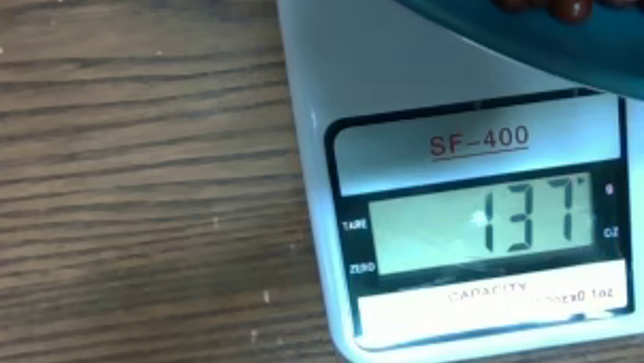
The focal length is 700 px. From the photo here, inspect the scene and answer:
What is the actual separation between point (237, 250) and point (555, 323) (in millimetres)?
82

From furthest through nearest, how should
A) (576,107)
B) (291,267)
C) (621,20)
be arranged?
(291,267) → (576,107) → (621,20)

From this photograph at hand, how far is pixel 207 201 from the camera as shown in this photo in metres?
0.181

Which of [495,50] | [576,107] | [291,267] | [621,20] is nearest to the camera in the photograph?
[495,50]

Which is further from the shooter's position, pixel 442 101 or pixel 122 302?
pixel 122 302

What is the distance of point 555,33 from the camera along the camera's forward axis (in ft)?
0.398

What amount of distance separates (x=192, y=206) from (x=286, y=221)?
2.4 centimetres

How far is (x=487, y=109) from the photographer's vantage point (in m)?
0.153

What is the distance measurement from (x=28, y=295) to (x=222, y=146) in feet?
0.205

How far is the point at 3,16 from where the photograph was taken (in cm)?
18.1

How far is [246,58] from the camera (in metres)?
0.177

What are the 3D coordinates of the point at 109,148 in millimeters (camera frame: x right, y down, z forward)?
(-51, -8, 182)

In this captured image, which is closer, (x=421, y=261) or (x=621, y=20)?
(x=621, y=20)

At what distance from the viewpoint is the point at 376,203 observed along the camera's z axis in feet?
0.522

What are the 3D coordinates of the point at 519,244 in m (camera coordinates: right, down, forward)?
(0.047, 0.015, 0.158)

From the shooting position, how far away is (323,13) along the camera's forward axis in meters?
0.155

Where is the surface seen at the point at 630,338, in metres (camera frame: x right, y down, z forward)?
(0.083, 0.042, 0.176)

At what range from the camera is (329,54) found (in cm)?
15.5

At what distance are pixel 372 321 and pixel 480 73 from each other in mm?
63

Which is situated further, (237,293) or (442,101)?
(237,293)

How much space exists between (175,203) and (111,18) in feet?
0.154

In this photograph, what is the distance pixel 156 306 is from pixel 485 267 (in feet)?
0.277

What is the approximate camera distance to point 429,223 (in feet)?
0.521
